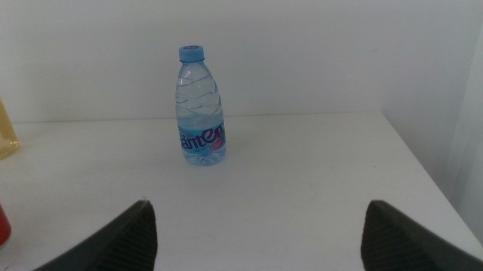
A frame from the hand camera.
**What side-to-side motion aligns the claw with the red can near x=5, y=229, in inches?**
Looks like 10.2 in to the left.

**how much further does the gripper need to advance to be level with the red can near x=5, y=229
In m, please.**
It's 0.206 m.

